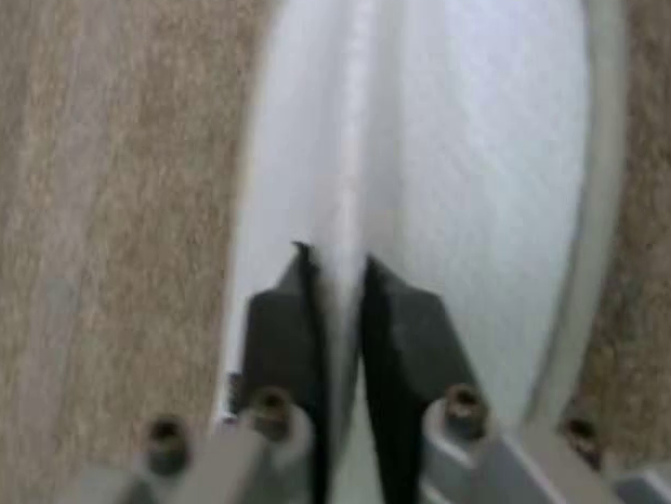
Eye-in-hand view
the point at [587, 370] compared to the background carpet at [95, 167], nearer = point at [587, 370]
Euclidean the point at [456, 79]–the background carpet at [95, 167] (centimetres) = 21.0
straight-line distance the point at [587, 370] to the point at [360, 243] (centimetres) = 6.2
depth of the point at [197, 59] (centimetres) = 24.0
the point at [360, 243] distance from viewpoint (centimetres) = 13.0
